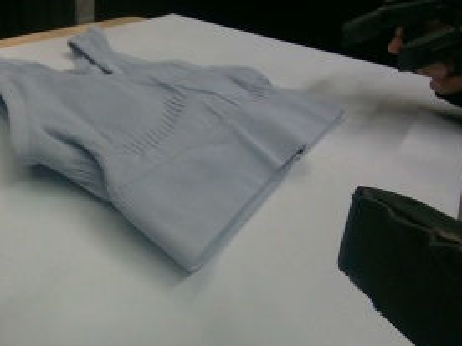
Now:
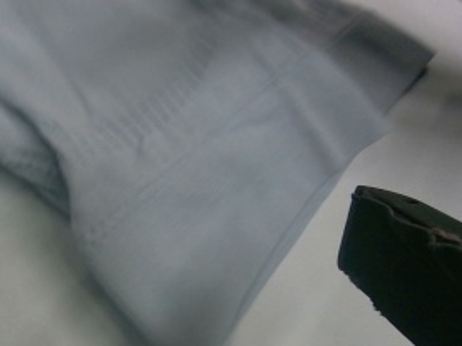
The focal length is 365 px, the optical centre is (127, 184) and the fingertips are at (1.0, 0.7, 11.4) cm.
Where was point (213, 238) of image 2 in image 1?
[195, 199]
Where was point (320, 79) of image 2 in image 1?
[253, 119]
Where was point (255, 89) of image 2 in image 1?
[211, 126]
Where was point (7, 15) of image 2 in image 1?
[58, 102]
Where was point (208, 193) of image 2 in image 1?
[188, 177]
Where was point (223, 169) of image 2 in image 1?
[197, 166]
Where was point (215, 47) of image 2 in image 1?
[182, 107]
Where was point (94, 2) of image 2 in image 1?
[106, 92]
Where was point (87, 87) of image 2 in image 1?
[107, 131]
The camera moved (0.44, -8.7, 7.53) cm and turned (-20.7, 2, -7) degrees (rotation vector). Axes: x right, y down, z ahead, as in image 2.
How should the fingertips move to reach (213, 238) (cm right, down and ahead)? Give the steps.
In image 1: (195, 199)
Lens distortion: small
Without the rotation = (195, 199) rotated by (20.7, -2, 7) degrees = (191, 72)
Parallax in y = 72 − 238 = -166 px
Pixels from centre = 72 − 184 = -112 px
Depth = (focal length × move down − pixels from centre × move ahead) / parallax = (365 × (-8.7) − (-112) × 7.53) / (-166) = (-3175.5 − (-843.36)) / (-166) = -2332.14 / (-166) = 14.0 cm
Right of the camera = (x − centre x) × depth / focal length = (213 − 127) × 14.0 / 365 = 3.3 cm
Down from the camera = (y − centre y) × depth / focal length = (238 − 184) × 14.0 / 365 = 2.1 cm
Offset = (right, down, depth) − fingertips = (3.3, 2.1, 14.0) − (1.0, 0.7, 11.4) = (2.3, 1.4, 2.6) cm
Between the fingers? no
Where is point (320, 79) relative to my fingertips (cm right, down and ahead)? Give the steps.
In image 1: (253, 119)
Lens distortion: small
Without the rotation = (253, 119) rotated by (20.7, -2, 7) degrees = (271, -13)
Parallax in y = -13 − 79 = -92 px
Pixels from centre = -13 − 184 = -197 px
Depth = (focal length × move down − pixels from centre × move ahead) / parallax = (365 × (-8.7) − (-197) × 7.53) / (-92) = (-3175.5 − (-1483.41)) / (-92) = -1692.09 / (-92) = 18.4 cm
Right of the camera = (x − centre x) × depth / focal length = (320 − 127) × 18.4 / 365 = 9.7 cm
Down from the camera = (y − centre y) × depth / focal length = (79 − 184) × 18.4 / 365 = -5.3 cm
Offset = (right, down, depth) − fingertips = (9.7, -5.3, 18.4) − (1.0, 0.7, 11.4) = (8.7, -6.0, 7.0) cm
Between the fingers? no
